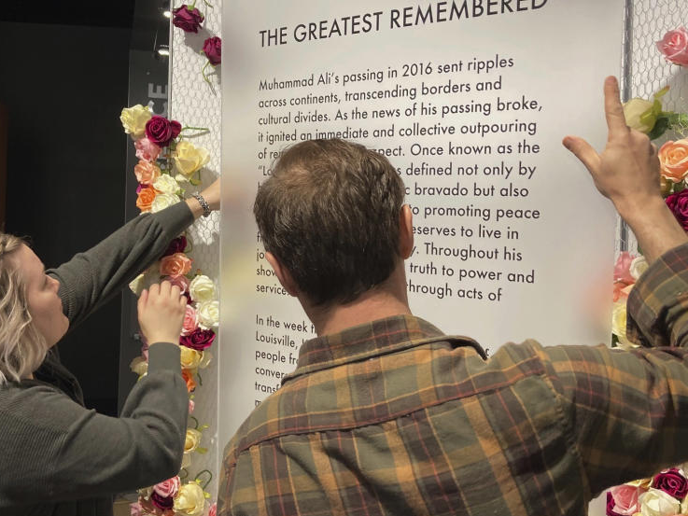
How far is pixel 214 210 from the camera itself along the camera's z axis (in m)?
2.04

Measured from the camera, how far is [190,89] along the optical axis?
2142 mm

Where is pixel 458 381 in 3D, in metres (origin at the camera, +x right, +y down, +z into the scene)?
(0.13, 0.14, 0.77)

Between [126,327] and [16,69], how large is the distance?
1.70 meters

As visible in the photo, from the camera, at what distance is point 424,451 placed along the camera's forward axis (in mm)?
752

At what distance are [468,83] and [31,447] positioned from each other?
1153 mm

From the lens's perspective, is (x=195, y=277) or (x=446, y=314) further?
(x=195, y=277)

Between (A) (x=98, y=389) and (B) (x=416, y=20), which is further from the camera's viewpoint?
(A) (x=98, y=389)

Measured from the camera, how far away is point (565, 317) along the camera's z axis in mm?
1403

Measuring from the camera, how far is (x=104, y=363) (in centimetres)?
412

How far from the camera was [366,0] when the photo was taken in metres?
1.62

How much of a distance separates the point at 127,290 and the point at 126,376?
0.50 meters

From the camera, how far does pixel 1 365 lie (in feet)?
4.11

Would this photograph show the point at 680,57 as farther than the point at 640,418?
Yes

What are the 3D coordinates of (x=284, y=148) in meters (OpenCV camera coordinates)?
(-0.16, -0.29, 1.76)

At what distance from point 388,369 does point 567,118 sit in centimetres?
82

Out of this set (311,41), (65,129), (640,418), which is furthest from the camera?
(65,129)

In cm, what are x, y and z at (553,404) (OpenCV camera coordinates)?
(23, 16, 74)

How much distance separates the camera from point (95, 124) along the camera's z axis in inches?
156

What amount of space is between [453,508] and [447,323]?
0.82 m

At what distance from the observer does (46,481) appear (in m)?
1.21

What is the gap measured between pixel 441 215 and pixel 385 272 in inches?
28.6

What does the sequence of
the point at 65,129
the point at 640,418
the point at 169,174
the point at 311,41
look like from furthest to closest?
the point at 65,129, the point at 169,174, the point at 311,41, the point at 640,418
